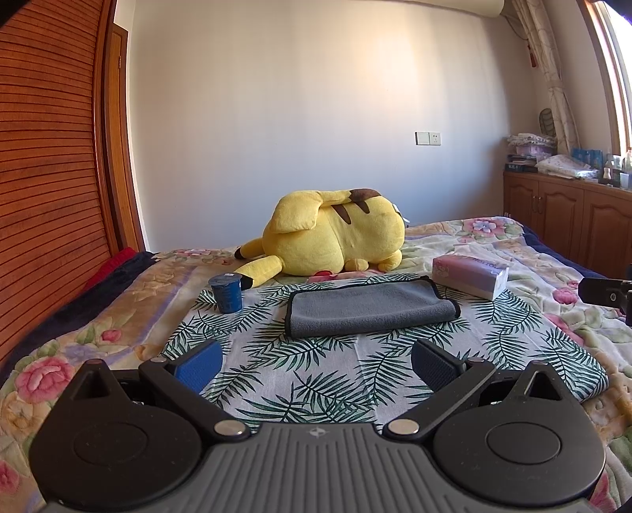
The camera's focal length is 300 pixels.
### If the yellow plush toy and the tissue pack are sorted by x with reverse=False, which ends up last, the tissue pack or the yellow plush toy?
the tissue pack

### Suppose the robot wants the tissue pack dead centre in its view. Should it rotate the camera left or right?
right

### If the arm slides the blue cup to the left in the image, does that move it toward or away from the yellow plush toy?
away from

